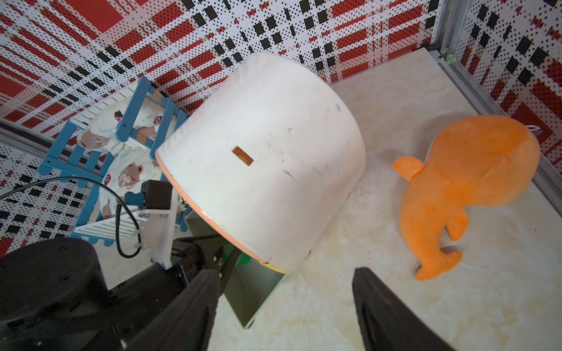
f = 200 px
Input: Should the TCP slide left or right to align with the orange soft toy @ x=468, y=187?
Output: Right
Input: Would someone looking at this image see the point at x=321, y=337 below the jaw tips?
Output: Yes
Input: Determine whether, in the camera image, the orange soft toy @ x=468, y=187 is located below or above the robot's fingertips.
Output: Above
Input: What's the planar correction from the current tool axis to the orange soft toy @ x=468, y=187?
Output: Right 0.235 m, down 0.040 m
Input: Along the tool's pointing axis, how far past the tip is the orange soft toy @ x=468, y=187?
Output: Approx. 0.155 m
